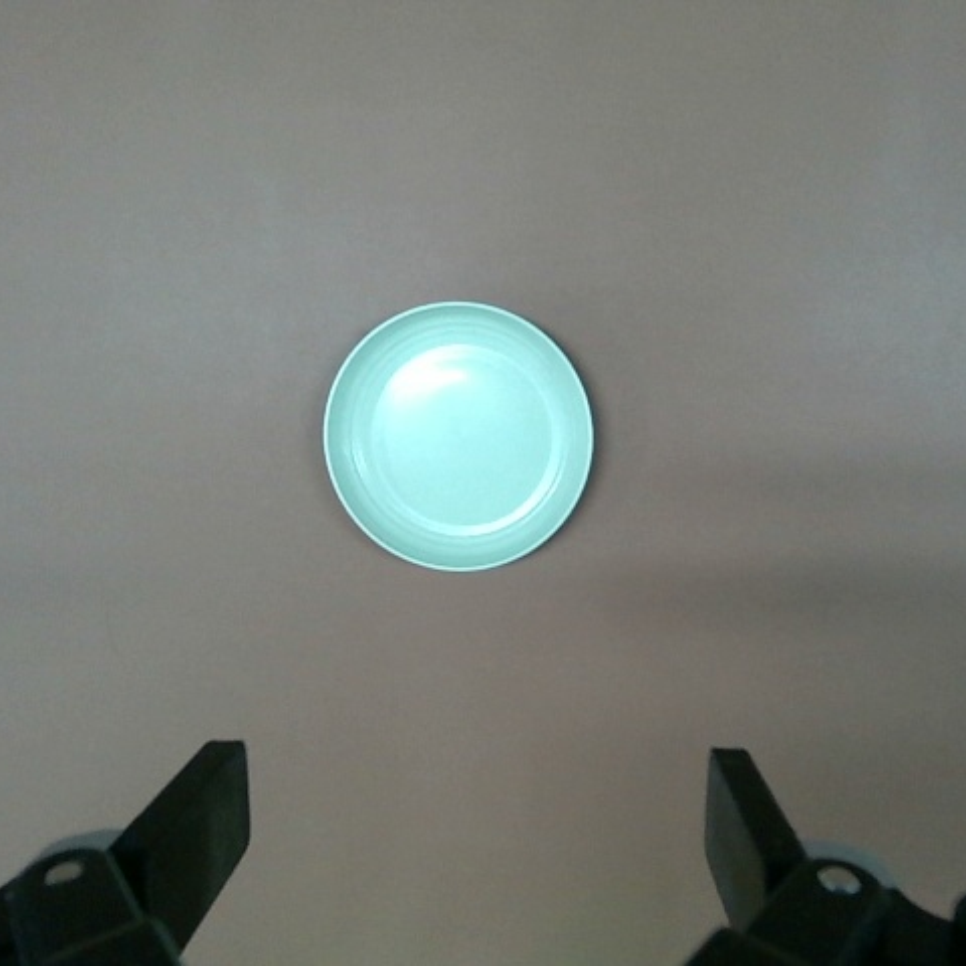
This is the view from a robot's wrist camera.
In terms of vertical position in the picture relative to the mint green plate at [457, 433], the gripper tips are further down.
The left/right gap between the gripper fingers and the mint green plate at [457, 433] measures 4.5 centimeters to the left.
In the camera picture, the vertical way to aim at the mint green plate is up.
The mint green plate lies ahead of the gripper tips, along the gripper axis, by 44.0 centimeters.
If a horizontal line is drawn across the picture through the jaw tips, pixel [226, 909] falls below it.
